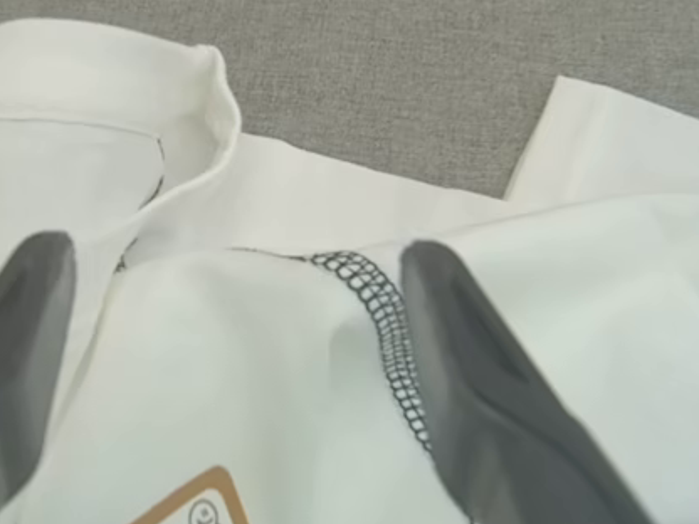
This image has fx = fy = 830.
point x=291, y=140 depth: 23.3 centimeters
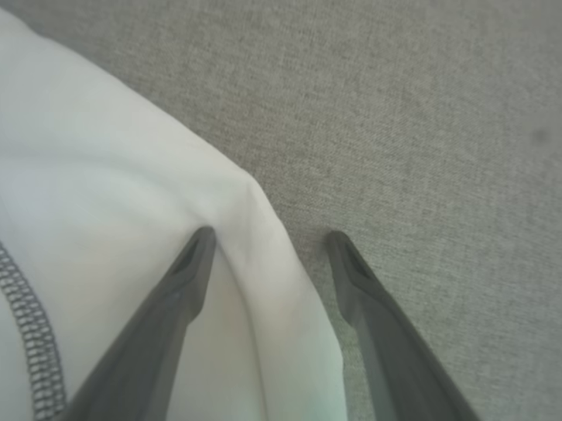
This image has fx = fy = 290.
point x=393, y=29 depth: 11.4 centimeters
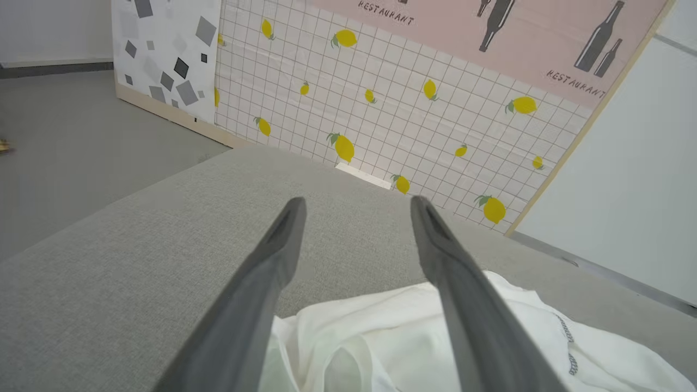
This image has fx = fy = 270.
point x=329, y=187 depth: 43.0 centimeters
